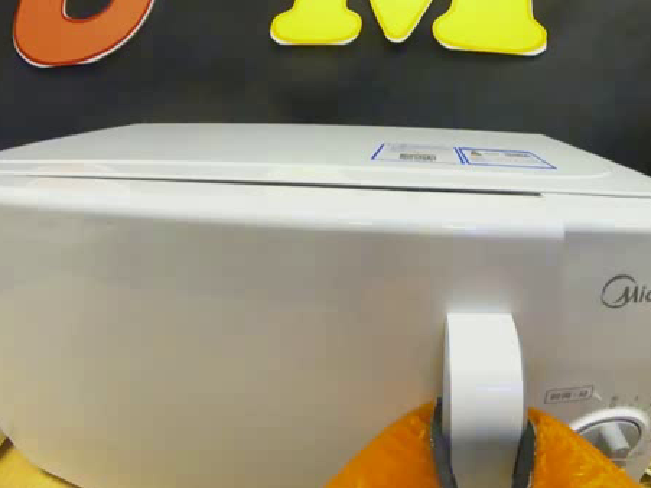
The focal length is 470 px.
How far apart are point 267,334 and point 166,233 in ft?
0.16

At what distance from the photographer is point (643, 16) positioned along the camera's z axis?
440 millimetres

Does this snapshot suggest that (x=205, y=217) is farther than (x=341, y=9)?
No

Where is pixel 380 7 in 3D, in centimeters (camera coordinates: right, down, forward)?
(4.6, -32.9, 50.4)

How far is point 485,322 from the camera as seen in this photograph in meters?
0.13

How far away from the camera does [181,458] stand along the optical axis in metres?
0.18

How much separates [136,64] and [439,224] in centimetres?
58.2

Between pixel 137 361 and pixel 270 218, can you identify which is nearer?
pixel 270 218

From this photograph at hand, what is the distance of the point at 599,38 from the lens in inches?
18.27

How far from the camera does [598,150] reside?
0.50 meters

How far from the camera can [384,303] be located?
13.5cm

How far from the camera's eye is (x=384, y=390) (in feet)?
0.48

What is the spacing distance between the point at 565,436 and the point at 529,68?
0.53 metres

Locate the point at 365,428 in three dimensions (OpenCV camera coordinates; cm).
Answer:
(1.0, 7.4, 15.3)

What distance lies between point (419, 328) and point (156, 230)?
8.9cm

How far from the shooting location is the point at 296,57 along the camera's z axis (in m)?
0.53

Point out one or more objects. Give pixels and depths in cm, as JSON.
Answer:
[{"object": "control dial", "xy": [612, 430], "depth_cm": 12.8}, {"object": "microwave oven", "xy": [269, 324], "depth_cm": 14.5}, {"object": "door", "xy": [211, 338], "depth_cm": 15.2}]

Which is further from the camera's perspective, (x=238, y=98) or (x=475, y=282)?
(x=238, y=98)
